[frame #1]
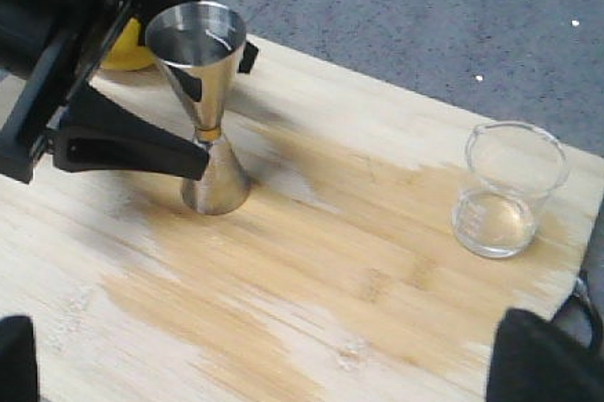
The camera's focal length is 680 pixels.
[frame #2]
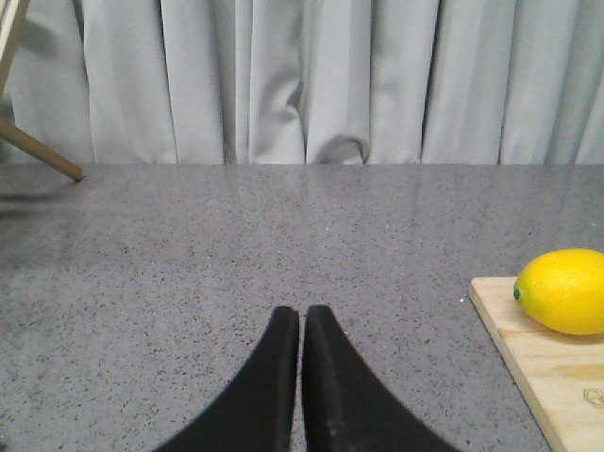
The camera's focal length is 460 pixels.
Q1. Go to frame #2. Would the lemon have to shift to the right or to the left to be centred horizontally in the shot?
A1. left

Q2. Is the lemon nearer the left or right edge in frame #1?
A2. left

